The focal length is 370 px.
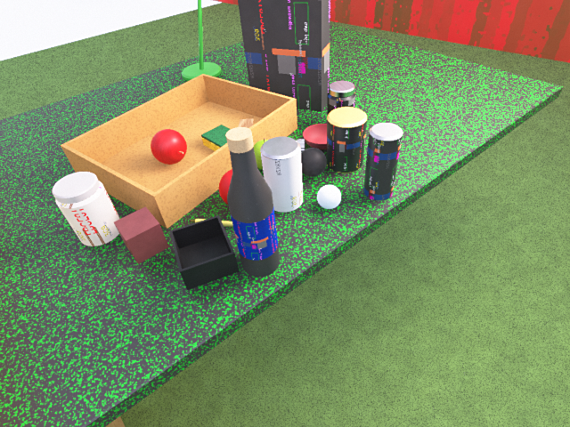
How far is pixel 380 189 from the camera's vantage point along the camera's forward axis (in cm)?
64.6

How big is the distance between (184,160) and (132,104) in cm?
36.6

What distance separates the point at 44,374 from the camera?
471mm

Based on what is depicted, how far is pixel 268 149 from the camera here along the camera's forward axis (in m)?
0.60

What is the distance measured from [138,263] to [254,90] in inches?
19.61

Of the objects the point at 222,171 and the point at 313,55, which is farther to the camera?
the point at 313,55

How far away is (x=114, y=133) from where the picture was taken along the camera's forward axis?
0.82m

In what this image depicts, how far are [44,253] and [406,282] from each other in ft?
4.24

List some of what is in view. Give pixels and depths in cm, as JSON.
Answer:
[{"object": "jar", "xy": [86, 208], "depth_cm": 57.6}, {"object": "bottle", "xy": [251, 207], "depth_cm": 46.7}, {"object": "ball", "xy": [329, 197], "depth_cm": 63.4}, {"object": "tray", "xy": [203, 248], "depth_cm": 60.9}]

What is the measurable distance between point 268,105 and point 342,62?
0.41m

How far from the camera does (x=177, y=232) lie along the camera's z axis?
1.936 feet

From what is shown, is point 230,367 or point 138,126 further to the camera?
point 230,367

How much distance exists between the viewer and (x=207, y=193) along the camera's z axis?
2.314ft

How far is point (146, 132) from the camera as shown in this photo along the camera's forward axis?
0.89 metres

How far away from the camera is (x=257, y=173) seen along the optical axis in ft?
1.51

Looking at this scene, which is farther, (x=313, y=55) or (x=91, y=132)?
(x=313, y=55)

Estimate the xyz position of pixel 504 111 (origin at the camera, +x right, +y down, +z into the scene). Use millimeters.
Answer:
(518, -241, 871)

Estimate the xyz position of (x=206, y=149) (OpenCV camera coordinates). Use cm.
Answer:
(-17.8, -14.6, 83.4)
